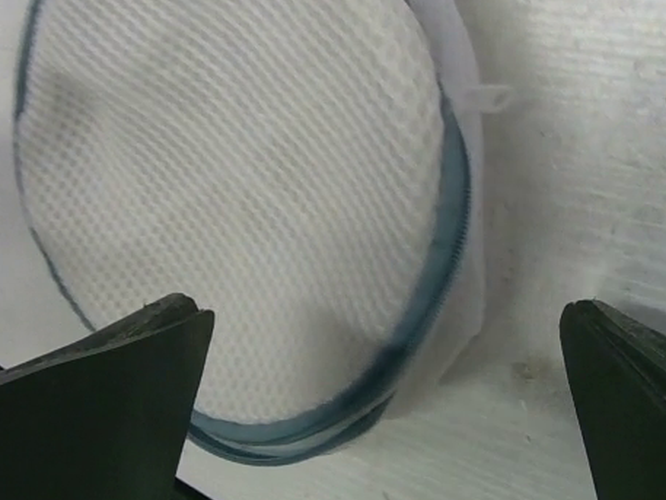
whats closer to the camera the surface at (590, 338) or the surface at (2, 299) surface at (590, 338)
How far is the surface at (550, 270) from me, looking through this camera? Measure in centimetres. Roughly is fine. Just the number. 17
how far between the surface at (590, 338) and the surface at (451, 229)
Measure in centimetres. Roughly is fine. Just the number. 4
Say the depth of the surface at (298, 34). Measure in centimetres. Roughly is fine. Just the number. 16
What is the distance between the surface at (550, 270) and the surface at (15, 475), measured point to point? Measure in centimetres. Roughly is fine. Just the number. 13
